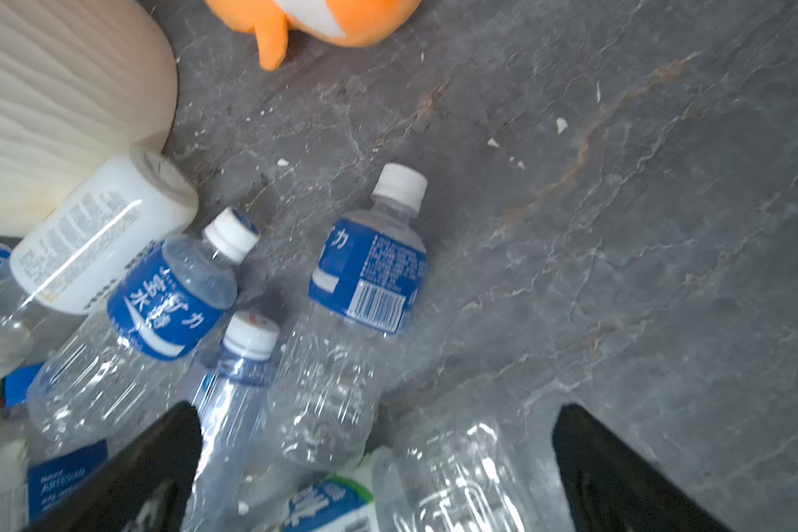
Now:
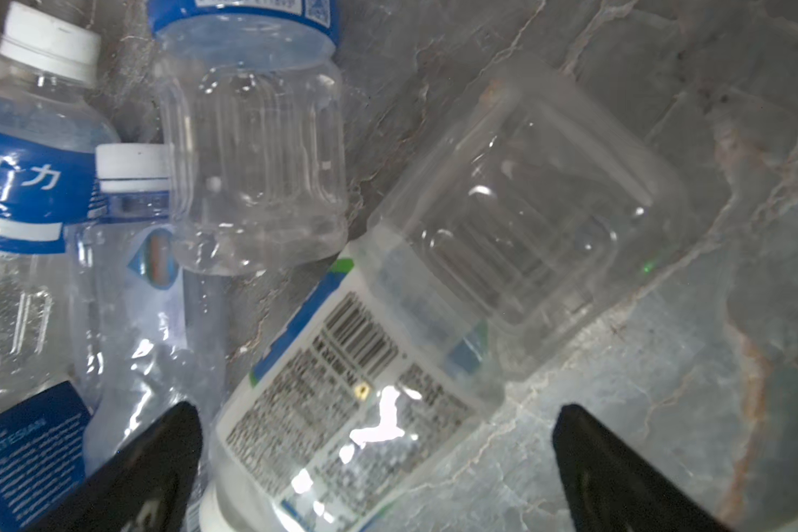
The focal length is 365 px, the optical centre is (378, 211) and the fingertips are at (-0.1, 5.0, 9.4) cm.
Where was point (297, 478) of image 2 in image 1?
out of view
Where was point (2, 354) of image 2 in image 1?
[96, 415]
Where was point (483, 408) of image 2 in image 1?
out of view
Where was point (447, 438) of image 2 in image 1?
out of view
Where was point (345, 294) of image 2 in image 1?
[362, 516]
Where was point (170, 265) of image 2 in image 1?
[237, 407]
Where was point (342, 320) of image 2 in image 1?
out of view
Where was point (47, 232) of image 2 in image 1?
[173, 350]
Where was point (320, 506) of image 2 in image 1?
out of view
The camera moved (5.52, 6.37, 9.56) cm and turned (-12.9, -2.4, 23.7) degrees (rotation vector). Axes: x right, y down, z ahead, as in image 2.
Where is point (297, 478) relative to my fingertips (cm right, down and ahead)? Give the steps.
Same point in image 1: out of view, so can't triangulate
Estimated depth ≈ 10.9 cm
Right of the camera ≈ -2.4 cm
Down from the camera ≈ 7.5 cm
From the fingertips = (right, down, depth) − fingertips = (-2.4, 7.5, 10.9) − (-0.1, 5.0, 9.4) = (-2.3, 2.5, 1.5) cm
Would closing now pinch that exact spot? no
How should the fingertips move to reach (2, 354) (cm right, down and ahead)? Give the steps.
Same point in image 1: (96, 415)
Lens distortion: small
Without the rotation = (96, 415) rotated by (12.9, 2.4, -23.7) degrees = (224, 393)
Disparity in x = 224 − 2 = 222 px
Pixels from centre = 224 − 378 = -154 px
Depth = (focal length × move right − pixels from centre × move ahead) ÷ disparity = (365 × 5.52 − (-154) × 9.56) ÷ 222 = (2014.8 − (-1472.24)) ÷ 222 = 3487.04 ÷ 222 = 15.7 cm
Right of the camera ≈ -16.2 cm
Down from the camera ≈ 5.8 cm
From the fingertips = (right, down, depth) − fingertips = (-16.2, 5.8, 15.7) − (-0.1, 5.0, 9.4) = (-16.1, 0.8, 6.3) cm
Would closing now pinch that exact spot? no
